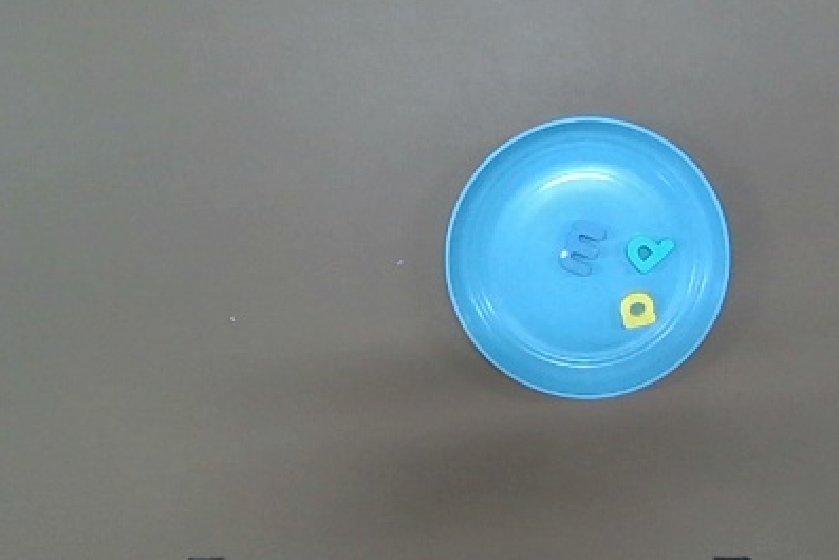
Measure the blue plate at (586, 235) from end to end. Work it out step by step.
Actual span ~ 19.6 cm
Edges: (446, 257), (728, 257)
Span in the image = 728 - 446 = 282 px
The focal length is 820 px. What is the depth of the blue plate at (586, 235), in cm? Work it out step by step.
Distance = focal length * actual span / span in the image = 820 * 19.6 / 282 = 57.0 cm
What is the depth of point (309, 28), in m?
0.572
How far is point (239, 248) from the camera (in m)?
0.593
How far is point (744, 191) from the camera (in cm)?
58.7
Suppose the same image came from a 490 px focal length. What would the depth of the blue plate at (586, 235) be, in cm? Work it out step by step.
Distance = focal length * actual span / span in the image = 490 * 19.6 / 282 = 34.1 cm
